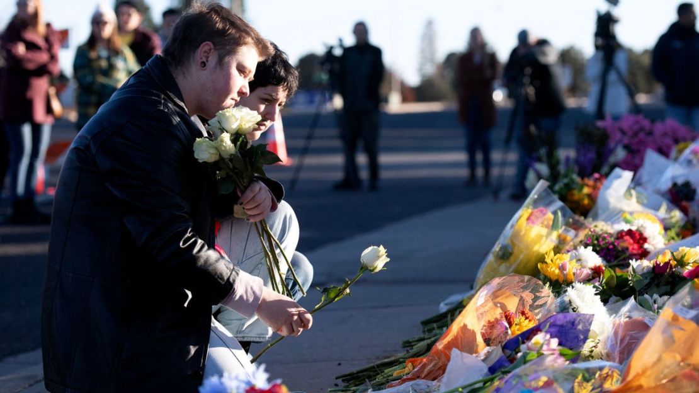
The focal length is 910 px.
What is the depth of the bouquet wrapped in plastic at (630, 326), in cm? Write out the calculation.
Opposite edges: (642, 307), (605, 359)
Physical span ≈ 19.9 cm
Span in the image = √((642 − 605)² + (359 − 307)²) = 64 px
Depth = focal length × physical span ÷ span in the image = 910 × 19.9 ÷ 64 = 283.0 cm
